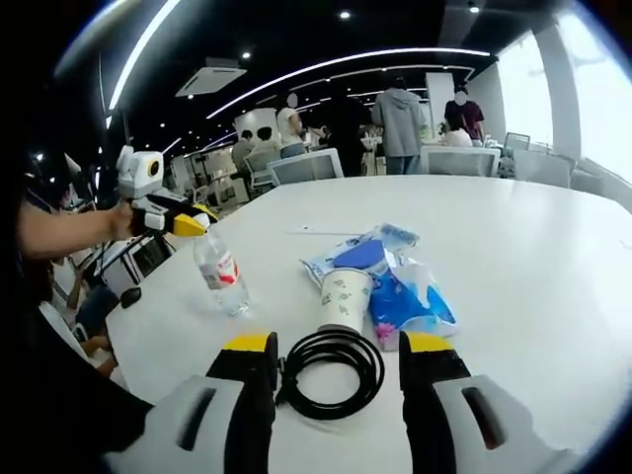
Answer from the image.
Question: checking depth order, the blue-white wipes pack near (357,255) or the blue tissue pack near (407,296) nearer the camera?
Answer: blue tissue pack

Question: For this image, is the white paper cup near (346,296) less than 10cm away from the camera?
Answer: No

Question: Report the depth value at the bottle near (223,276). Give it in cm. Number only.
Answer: 27.9

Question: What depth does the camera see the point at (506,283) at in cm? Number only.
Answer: 26.4

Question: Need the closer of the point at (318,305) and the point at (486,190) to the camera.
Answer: point at (318,305)

